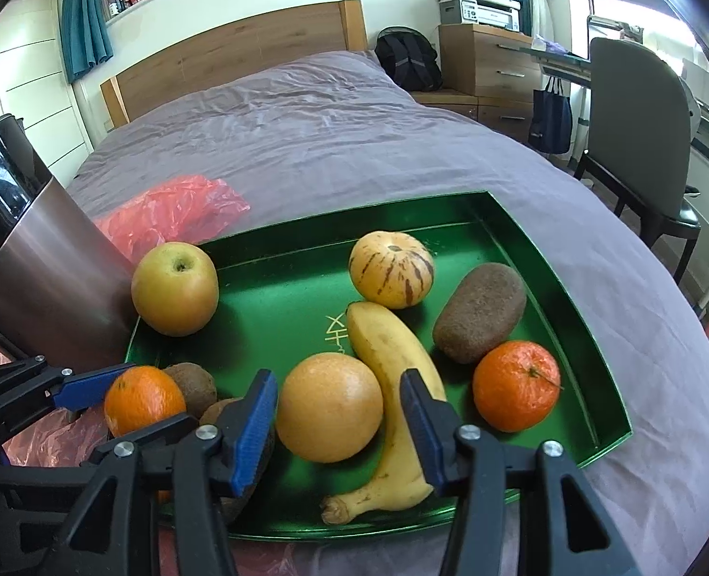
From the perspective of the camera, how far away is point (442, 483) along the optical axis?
6.1 centimetres

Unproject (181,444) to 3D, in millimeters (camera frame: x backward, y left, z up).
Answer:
(-63, 48, -44)

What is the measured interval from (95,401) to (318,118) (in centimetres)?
61.7

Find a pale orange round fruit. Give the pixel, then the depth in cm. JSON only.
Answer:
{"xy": [330, 406], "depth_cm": 10.8}

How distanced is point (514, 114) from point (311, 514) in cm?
176.0

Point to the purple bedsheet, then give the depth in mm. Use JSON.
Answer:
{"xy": [323, 121], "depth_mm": 525}

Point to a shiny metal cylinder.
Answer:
(45, 265)

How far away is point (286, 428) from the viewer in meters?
0.11

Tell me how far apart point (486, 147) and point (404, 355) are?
390 millimetres

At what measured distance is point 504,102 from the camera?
1173 mm

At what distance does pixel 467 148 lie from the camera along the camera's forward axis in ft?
1.22

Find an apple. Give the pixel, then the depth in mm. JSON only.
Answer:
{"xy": [174, 289], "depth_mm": 162}

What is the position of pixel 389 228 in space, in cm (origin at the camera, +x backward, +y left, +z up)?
(-23.7, -2.9, 4.9)

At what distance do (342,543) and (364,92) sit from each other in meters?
1.08

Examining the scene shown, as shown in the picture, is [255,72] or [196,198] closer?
[196,198]

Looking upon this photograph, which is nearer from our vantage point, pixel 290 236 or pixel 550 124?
pixel 290 236

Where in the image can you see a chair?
[634, 121]

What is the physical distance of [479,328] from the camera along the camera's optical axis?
142 mm

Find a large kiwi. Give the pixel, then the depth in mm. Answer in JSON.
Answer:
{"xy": [481, 313], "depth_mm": 145}

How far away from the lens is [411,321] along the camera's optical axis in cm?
17.9

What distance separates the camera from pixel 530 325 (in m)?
0.17

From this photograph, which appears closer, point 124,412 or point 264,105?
point 124,412

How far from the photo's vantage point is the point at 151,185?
1.468 ft
